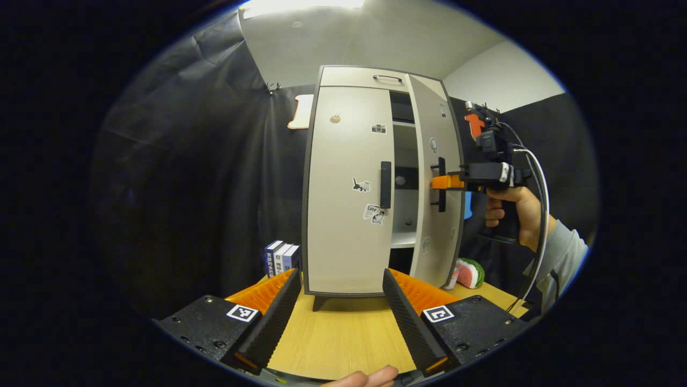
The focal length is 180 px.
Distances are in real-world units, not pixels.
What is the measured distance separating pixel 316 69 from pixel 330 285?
1.66 m

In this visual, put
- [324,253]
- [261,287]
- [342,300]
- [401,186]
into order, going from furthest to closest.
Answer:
[401,186]
[342,300]
[324,253]
[261,287]

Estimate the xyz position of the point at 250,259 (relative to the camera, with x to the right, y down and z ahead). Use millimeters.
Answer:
(-506, 394, 783)

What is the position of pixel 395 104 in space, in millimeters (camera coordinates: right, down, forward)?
(224, -445, 613)

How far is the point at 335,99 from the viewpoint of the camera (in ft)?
1.60

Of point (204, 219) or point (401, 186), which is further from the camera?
point (401, 186)

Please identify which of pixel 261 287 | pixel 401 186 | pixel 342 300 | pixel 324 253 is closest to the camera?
pixel 261 287

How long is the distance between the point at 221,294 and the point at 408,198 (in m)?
1.05

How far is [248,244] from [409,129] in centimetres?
96.4

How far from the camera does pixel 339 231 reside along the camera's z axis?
1.577 ft

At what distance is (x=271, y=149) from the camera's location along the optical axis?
3.049 ft

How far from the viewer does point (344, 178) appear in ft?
1.58

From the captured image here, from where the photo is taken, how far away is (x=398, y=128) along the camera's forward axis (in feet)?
1.83

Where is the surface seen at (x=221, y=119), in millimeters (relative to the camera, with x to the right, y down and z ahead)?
(-496, -356, 504)

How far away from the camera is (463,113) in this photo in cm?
82.1

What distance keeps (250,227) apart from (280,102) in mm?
914

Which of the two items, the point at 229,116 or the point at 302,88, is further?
the point at 302,88

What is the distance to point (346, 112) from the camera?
0.49 m

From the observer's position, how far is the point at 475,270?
545 millimetres

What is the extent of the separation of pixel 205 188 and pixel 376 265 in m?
0.68

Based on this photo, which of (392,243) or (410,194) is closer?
(392,243)

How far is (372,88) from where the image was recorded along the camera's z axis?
49.5 centimetres

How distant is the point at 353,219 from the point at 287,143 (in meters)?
0.71
